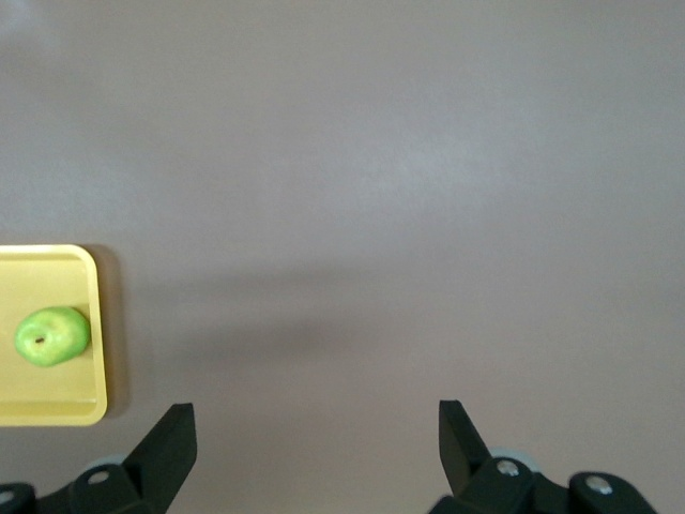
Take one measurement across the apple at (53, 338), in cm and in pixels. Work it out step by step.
True span ≈ 7.7 cm
Opposite edges: (42, 309), (62, 362)
Span in pixels = √((62 − 42)² + (362 − 309)²) = 57 px
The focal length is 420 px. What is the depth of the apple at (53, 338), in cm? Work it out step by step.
Depth = focal length × true span ÷ span in pixels = 420 × 7.7 ÷ 57 = 56.7 cm
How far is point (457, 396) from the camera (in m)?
0.600
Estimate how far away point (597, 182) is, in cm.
55.5
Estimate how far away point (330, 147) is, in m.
0.565
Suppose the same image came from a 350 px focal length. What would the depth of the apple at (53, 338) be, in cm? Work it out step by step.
Depth = focal length × true span ÷ span in pixels = 350 × 7.7 ÷ 57 = 47.3 cm
